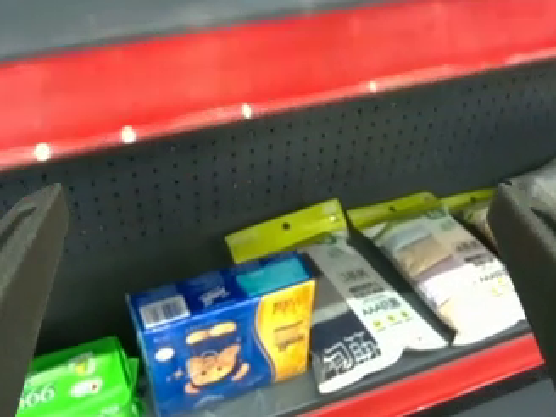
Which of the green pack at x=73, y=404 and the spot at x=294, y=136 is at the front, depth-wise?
green pack at x=73, y=404
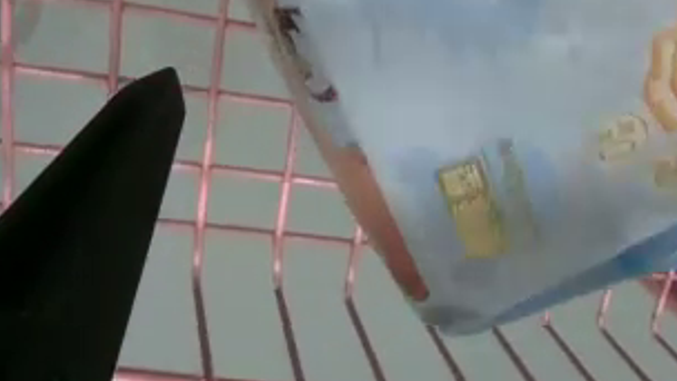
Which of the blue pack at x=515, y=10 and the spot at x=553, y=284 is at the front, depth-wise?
blue pack at x=515, y=10
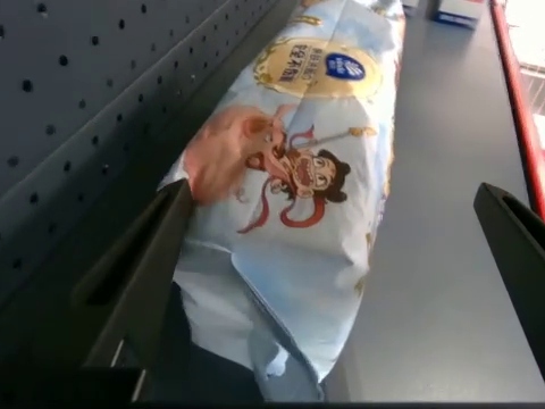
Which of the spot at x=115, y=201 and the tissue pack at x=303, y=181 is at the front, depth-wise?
tissue pack at x=303, y=181
